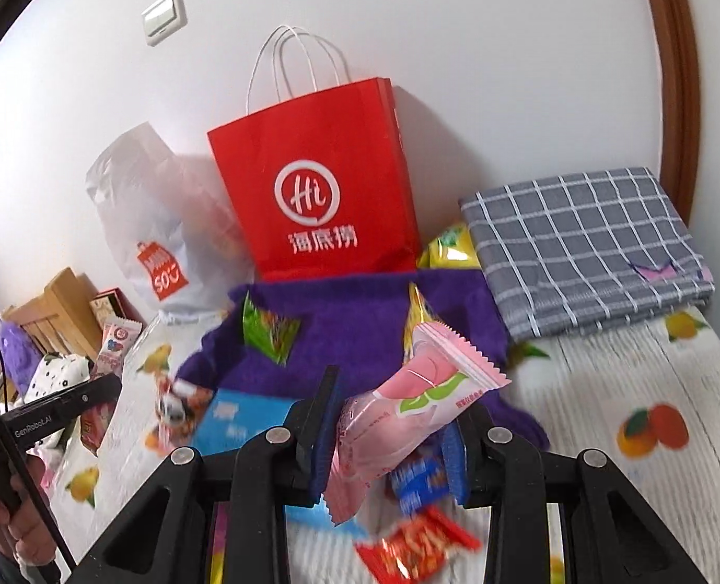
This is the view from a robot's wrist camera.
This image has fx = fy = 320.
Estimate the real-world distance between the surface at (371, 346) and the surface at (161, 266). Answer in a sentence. In the real scene, the surface at (371, 346) and the surface at (161, 266) are separated by 35.7 cm, point to point.
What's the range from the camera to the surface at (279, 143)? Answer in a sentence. Looking through the camera, the surface at (279, 143) is about 34.0 cm away.
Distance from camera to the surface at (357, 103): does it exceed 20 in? No
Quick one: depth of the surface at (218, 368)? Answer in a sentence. The camera is separated from the surface at (218, 368) by 36.1 cm.
